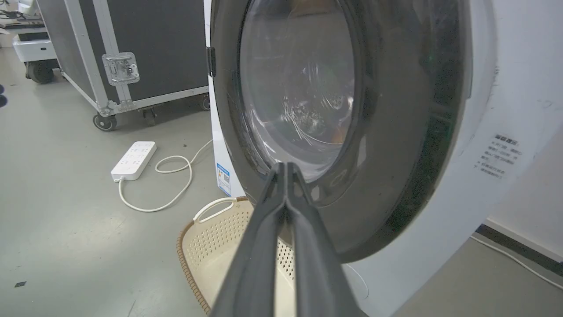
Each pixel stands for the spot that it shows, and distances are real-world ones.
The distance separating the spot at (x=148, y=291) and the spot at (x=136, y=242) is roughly 0.160m.
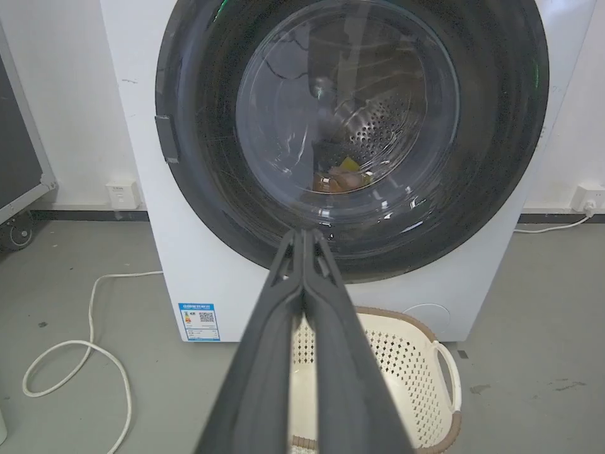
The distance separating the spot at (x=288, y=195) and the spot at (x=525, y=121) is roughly 0.346m.
